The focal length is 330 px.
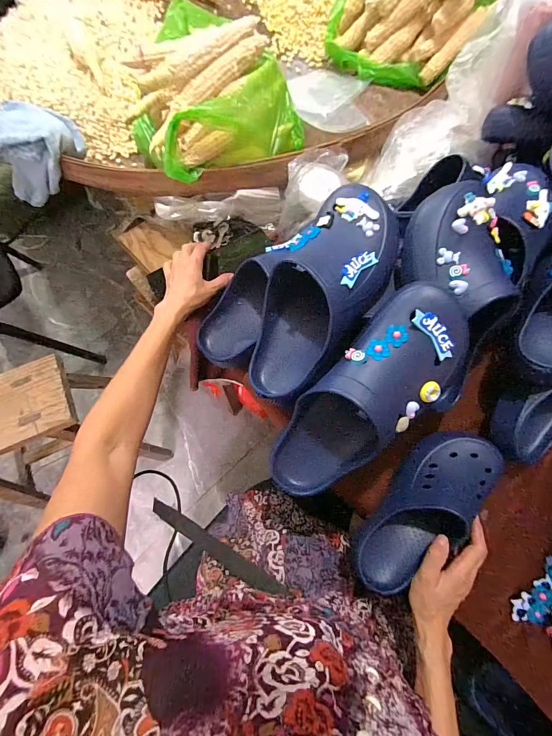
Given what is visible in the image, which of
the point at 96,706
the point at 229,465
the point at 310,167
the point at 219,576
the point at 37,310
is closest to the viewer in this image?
the point at 96,706

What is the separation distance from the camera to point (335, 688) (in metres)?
0.236

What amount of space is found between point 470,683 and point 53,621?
2.363ft

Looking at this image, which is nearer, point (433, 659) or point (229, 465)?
point (433, 659)

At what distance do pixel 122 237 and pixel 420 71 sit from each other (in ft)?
2.319

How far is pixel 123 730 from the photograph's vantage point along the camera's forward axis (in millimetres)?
151

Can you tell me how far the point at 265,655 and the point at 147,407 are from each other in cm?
28.7

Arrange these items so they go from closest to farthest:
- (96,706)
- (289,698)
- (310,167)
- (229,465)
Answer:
(96,706)
(289,698)
(310,167)
(229,465)

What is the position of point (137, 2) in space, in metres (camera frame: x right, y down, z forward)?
(-0.330, -0.872, 0.809)

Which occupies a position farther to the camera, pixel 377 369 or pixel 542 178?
pixel 542 178

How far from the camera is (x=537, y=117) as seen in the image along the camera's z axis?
1.774 ft

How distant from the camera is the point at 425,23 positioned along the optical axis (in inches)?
26.96

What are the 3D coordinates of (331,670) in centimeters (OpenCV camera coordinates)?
(4.1, 22.3, 24.2)

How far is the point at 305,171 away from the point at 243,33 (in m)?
0.226

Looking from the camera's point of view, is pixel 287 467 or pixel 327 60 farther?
pixel 327 60

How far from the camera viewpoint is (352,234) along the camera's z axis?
0.418m

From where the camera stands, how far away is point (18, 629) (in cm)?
17.0

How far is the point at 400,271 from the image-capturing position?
1.460ft

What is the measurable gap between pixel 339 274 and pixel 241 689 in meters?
0.368

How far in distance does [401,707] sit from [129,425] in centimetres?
38.4

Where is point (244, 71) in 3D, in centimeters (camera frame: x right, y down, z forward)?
(-5.0, -47.3, 53.8)

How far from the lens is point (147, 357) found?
0.428m

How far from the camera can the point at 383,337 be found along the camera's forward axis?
36.9 centimetres
